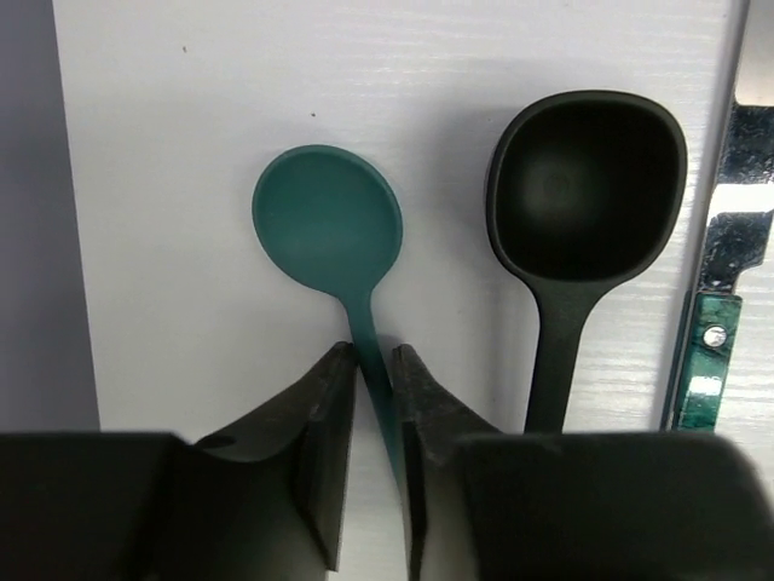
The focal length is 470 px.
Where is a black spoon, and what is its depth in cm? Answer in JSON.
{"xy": [587, 178], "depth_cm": 12.1}
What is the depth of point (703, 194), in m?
0.132
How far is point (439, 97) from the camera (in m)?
0.132
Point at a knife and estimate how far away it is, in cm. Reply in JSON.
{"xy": [740, 214], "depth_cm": 13.2}
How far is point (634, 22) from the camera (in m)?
0.124
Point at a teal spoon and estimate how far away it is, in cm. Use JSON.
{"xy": [327, 212], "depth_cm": 13.4}
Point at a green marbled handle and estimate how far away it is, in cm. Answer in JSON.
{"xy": [714, 323], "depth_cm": 13.5}
